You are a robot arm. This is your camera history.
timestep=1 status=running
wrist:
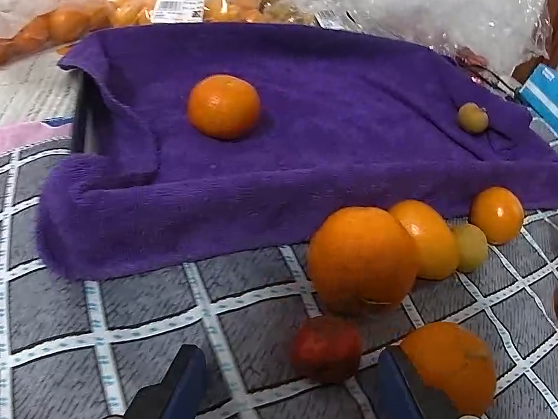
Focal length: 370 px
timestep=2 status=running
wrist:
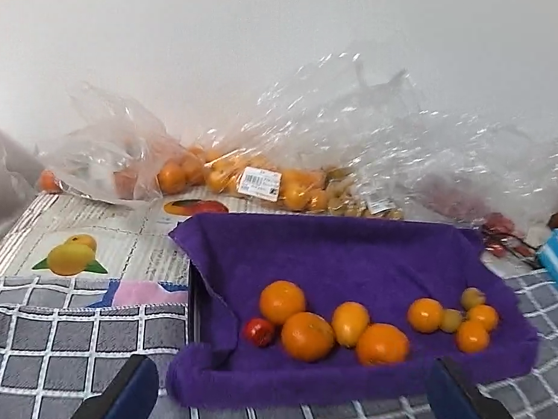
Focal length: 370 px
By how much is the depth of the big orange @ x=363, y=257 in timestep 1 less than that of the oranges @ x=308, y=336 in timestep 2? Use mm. 156
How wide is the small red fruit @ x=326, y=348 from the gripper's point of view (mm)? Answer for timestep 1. 23
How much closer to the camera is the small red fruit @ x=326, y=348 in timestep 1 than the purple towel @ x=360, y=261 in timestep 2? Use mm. 300
